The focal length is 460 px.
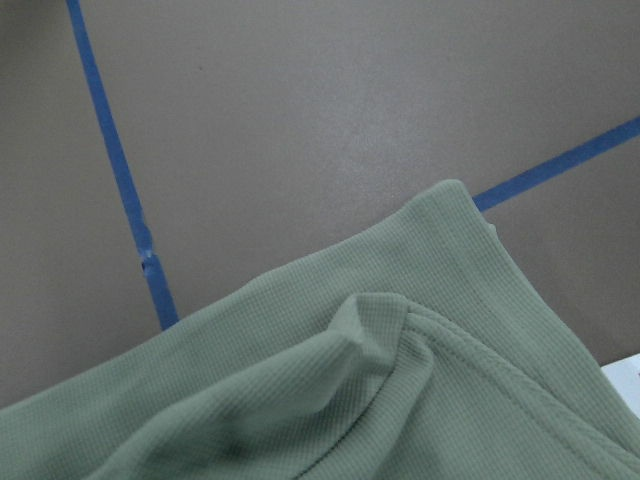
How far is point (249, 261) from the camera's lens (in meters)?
0.25

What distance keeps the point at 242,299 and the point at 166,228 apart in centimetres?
6.8

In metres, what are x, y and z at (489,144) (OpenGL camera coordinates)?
(0.095, 0.053, -0.262)

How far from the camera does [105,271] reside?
0.849 ft

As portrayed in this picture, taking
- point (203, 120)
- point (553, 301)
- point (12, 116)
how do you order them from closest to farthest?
point (553, 301)
point (203, 120)
point (12, 116)

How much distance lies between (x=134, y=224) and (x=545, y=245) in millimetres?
225

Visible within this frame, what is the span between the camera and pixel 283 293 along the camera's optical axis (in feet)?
0.77

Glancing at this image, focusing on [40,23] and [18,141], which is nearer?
[18,141]

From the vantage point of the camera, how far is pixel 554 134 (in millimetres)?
259

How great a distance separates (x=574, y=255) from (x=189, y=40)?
0.960 ft

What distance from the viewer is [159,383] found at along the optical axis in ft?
0.72

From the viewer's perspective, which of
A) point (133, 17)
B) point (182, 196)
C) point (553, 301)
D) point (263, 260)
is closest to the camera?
point (553, 301)

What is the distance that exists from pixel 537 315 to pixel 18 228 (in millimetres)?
295

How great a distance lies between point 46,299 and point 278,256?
133 mm

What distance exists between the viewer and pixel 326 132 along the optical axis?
0.924 feet

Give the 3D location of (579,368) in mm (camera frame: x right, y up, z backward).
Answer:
(112, -56, -200)

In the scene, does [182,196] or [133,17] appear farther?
[133,17]

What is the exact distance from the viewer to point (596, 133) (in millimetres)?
256

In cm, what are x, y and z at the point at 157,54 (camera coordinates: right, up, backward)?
(-12.0, 13.5, -33.9)

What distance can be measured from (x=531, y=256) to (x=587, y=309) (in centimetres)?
3.4

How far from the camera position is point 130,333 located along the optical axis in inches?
9.39

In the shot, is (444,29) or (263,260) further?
(444,29)

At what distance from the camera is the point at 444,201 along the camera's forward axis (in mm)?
242
